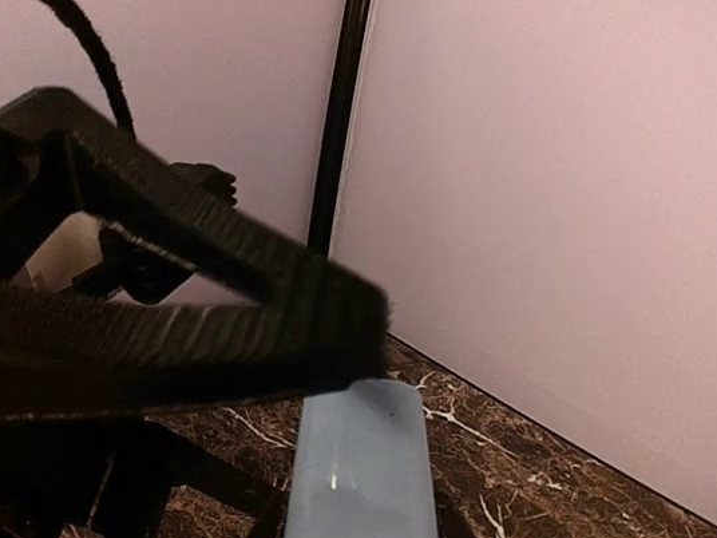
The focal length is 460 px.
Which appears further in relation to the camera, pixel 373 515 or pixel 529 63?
pixel 529 63

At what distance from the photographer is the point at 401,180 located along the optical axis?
0.706 meters

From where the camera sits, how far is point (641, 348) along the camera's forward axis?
47.5cm

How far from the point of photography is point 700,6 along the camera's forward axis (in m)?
0.358

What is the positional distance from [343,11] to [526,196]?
1.437ft

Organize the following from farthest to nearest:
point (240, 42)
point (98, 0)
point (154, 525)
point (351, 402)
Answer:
1. point (240, 42)
2. point (98, 0)
3. point (154, 525)
4. point (351, 402)

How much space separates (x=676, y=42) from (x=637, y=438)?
0.482 meters

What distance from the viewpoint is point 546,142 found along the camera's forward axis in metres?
0.531

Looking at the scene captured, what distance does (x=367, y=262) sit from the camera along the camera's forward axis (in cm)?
78.4

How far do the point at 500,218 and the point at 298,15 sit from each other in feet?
1.433

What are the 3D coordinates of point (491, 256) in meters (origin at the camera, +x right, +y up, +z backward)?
(0.183, 0.018, -0.613)

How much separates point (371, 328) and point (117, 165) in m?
0.048

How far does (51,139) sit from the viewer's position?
64mm

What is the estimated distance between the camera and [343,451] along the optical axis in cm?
7.9

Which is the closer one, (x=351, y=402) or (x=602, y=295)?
(x=351, y=402)

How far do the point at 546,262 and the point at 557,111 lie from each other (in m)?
0.193

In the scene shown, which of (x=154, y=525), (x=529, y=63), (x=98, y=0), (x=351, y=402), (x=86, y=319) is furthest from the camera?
(x=529, y=63)

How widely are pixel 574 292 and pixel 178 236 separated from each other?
55.4 cm

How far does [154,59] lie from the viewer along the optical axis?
51.4 cm

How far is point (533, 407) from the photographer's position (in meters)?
0.587

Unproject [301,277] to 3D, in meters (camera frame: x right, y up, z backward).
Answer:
(-0.008, -0.001, -0.063)

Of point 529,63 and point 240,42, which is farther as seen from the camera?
point 240,42

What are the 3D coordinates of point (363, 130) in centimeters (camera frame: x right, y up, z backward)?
(0.8, 23.2, -74.7)
